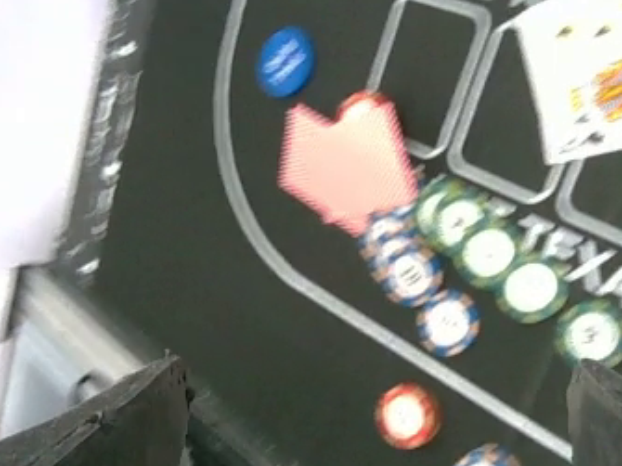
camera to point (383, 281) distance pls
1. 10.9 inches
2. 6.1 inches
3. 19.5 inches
3.
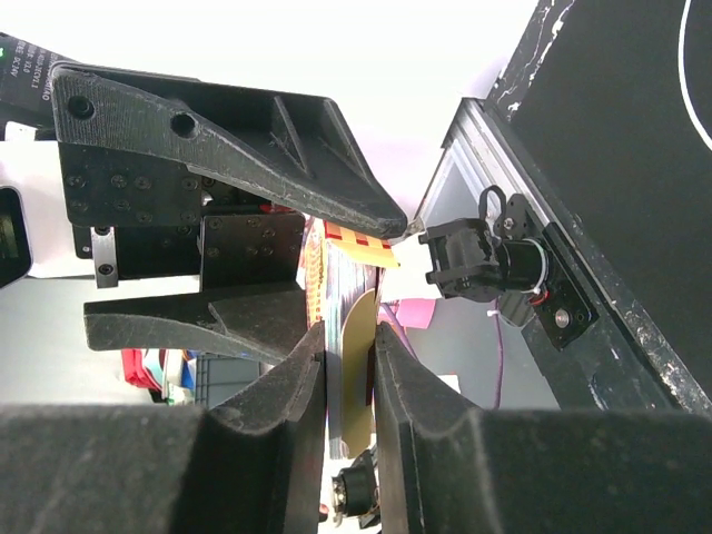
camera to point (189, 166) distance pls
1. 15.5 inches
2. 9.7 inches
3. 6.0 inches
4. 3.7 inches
3.
